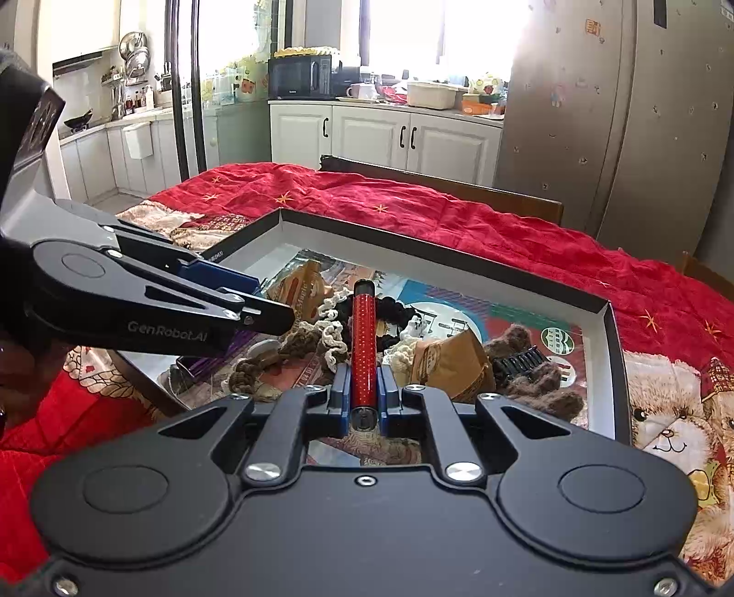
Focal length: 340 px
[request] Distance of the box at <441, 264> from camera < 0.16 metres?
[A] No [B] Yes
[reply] [A]
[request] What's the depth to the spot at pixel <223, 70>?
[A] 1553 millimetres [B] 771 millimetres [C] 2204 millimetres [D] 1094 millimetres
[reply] [A]
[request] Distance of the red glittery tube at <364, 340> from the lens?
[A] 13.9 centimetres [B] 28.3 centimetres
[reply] [A]
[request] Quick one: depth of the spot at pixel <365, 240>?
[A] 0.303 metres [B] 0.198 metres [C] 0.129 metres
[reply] [A]
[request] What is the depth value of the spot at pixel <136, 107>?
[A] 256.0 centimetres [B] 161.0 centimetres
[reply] [A]
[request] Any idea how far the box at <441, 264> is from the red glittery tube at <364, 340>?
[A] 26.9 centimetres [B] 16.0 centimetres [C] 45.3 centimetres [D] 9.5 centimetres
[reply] [B]
